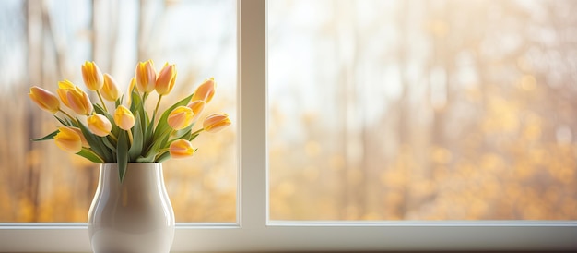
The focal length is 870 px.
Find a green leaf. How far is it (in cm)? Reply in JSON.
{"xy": [123, 154], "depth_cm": 142.3}
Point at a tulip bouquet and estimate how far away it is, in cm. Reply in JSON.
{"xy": [126, 117], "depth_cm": 139.0}
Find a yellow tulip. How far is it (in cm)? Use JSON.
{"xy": [75, 98], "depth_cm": 141.9}
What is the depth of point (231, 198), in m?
1.668
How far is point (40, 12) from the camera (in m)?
1.674
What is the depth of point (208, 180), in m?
1.670
